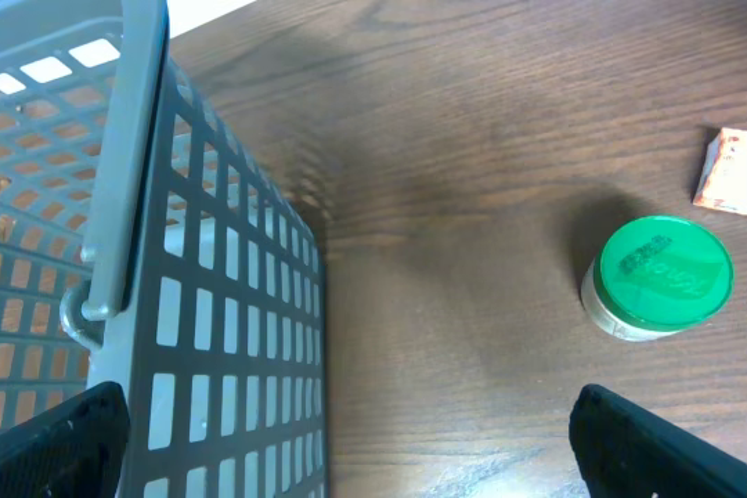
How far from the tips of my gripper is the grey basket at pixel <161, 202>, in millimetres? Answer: 109 millimetres
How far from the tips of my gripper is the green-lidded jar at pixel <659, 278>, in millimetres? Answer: 233 millimetres
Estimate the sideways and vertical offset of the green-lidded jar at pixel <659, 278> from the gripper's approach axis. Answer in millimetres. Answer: right by 173 millimetres, down by 52 millimetres
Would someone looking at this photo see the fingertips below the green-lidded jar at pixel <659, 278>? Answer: yes
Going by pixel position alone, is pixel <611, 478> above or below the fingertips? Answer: below
